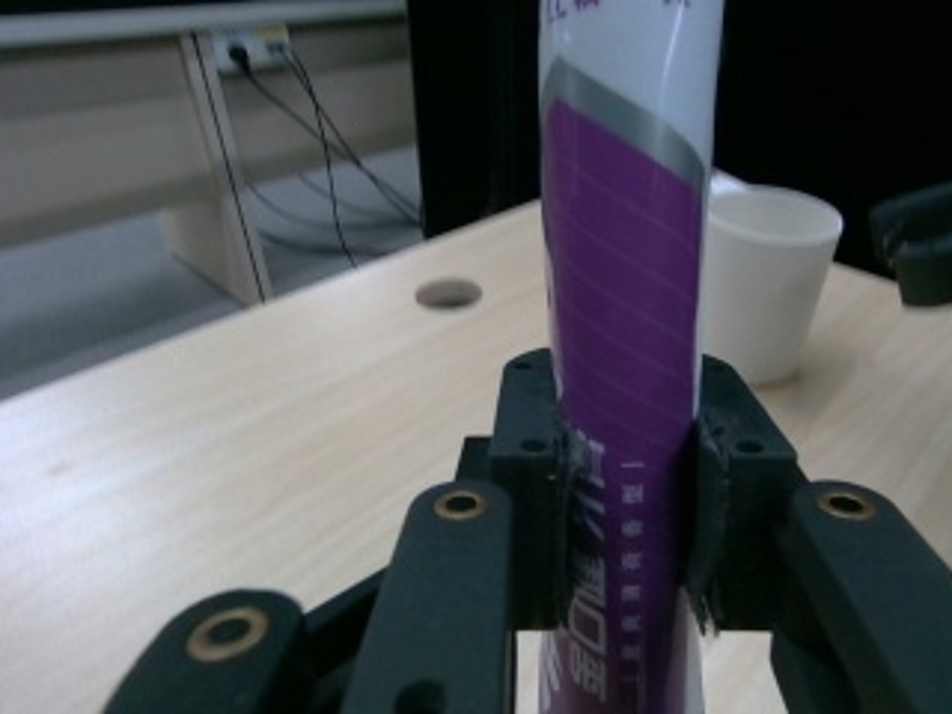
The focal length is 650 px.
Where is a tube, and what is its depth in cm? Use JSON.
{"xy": [629, 52], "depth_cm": 7.1}
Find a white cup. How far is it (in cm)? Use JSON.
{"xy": [774, 275], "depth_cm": 33.7}
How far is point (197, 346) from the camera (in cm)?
40.9
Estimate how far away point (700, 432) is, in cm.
8.3
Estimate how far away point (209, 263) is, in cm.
175.5
